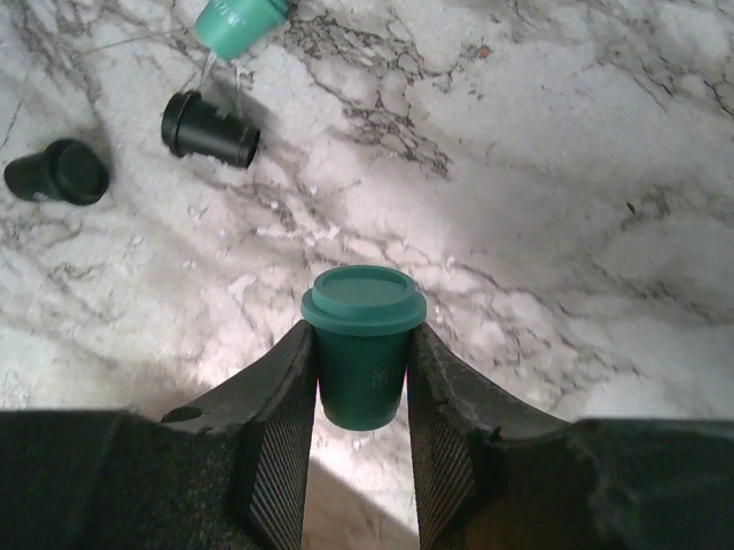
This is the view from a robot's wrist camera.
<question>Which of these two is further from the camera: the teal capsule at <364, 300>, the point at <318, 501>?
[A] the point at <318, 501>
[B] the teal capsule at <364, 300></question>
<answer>[A]</answer>
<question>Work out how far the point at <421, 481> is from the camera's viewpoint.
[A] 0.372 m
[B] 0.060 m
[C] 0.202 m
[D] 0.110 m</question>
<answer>[D]</answer>
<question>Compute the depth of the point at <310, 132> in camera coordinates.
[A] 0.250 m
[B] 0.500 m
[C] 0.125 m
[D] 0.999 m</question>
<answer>[A]</answer>
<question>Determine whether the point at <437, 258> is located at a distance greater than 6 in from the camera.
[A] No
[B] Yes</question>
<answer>[B]</answer>
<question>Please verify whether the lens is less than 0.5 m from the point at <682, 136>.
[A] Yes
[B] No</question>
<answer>[A]</answer>
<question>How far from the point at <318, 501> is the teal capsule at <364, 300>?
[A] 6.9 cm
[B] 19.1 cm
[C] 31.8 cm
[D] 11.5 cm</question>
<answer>[B]</answer>
